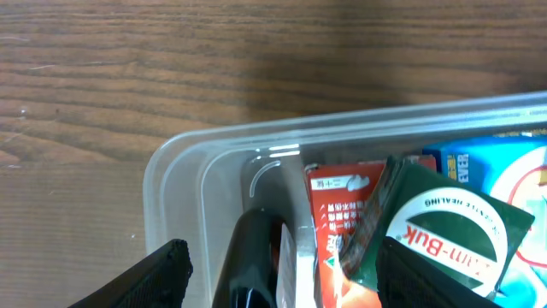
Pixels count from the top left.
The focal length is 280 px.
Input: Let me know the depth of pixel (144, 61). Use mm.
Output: 195 mm
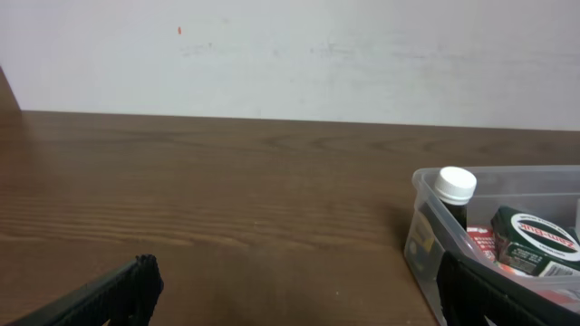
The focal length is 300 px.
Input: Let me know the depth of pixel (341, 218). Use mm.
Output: 366 mm
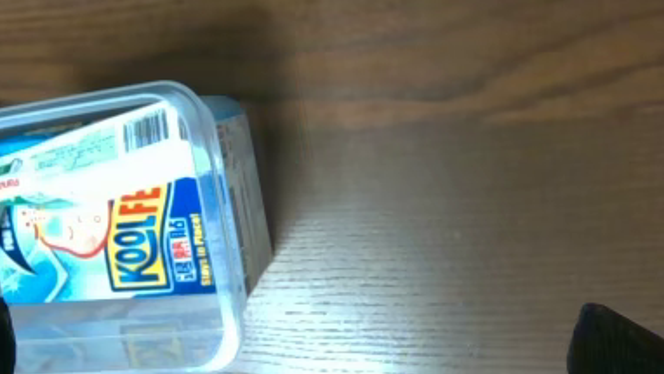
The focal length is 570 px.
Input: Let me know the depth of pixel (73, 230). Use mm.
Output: 328 mm
